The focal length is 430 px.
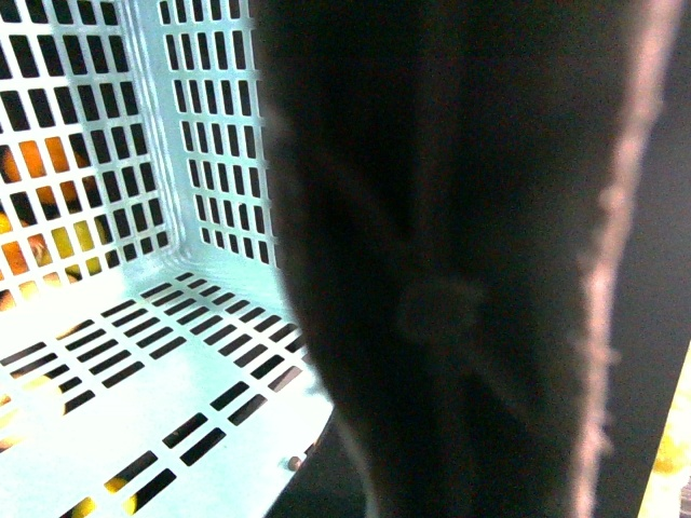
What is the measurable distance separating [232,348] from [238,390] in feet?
0.12

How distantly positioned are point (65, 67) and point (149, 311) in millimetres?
160

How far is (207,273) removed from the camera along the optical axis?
0.35 metres

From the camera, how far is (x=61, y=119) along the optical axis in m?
0.26

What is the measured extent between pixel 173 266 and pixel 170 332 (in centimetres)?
7.6

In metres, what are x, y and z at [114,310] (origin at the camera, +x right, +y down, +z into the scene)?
(-0.165, 0.038, 0.306)

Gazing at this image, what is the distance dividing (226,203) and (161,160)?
56mm

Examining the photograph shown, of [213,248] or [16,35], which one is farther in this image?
[213,248]

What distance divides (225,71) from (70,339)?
19.6cm

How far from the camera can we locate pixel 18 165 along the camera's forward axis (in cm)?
25.0

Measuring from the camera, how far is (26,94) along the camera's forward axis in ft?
0.81

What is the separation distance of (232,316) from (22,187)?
14.7 centimetres

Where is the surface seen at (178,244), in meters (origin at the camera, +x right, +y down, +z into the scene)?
(-0.136, -0.010, 0.350)

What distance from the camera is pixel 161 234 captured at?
0.34m

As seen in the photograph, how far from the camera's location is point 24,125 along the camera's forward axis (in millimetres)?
248

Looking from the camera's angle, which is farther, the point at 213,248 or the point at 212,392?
the point at 213,248

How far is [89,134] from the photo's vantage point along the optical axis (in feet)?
0.91

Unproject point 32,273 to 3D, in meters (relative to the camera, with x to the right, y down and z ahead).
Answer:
(-0.195, 0.011, 0.267)

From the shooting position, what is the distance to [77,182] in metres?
0.28

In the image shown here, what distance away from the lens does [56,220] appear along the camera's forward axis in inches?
10.71
